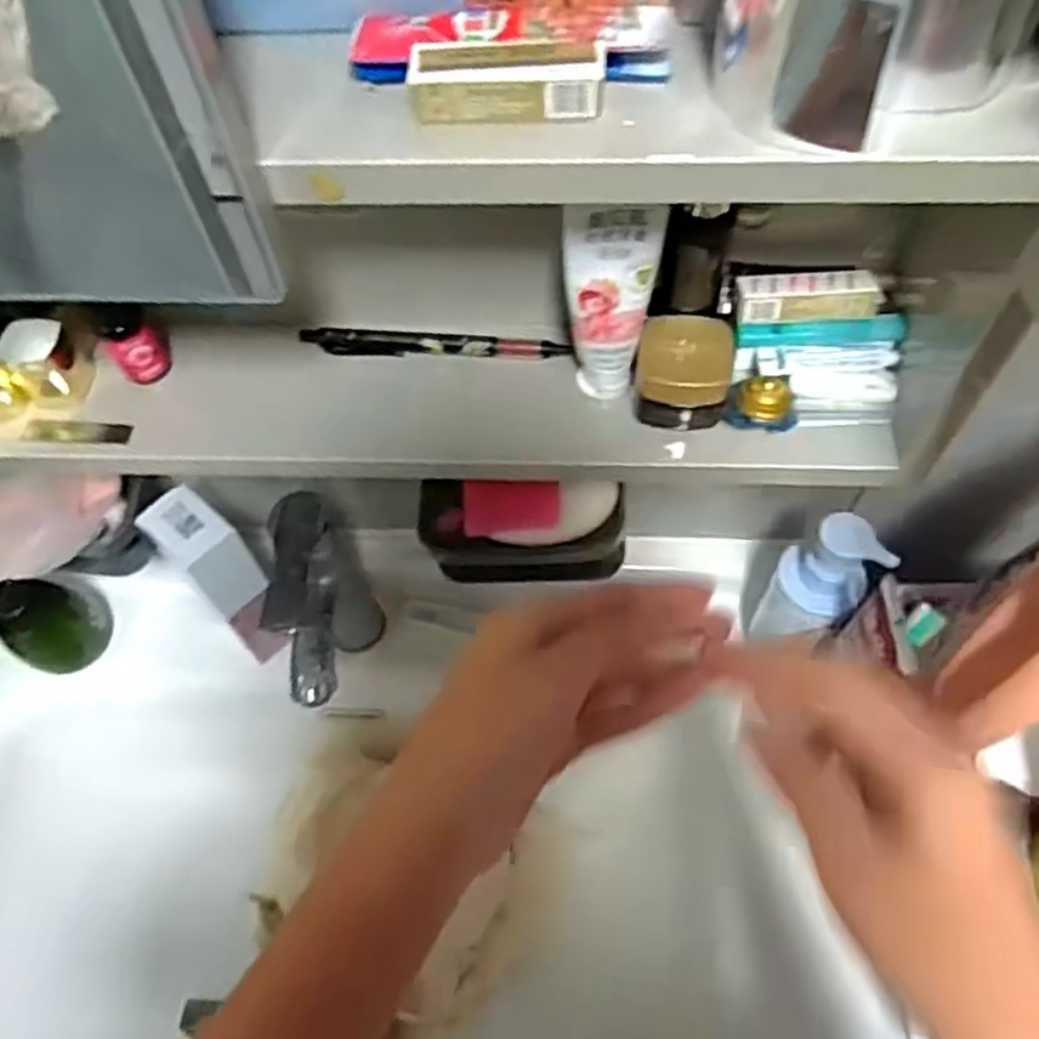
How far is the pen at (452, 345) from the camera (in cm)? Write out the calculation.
Opposite edges: (301, 342), (569, 345)
Physical size across the view ≈ 14.1 cm
Apparent size = sqrt((569 - 301)^2 + (345 - 342)^2) = 268 px
Focal length ≈ 810 px
Depth = focal length * physical size / apparent size = 810 * 14.1 / 268 = 42.6 cm
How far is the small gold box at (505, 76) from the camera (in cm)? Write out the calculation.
Opposite edges: (405, 83), (604, 80)
Physical size across the view ≈ 6.4 cm
Apparent size = sqrt((604 - 405)^2 + (83 - 80)^2) = 199 px
Depth = focal length * physical size / apparent size = 810 * 6.4 / 199 = 26.1 cm
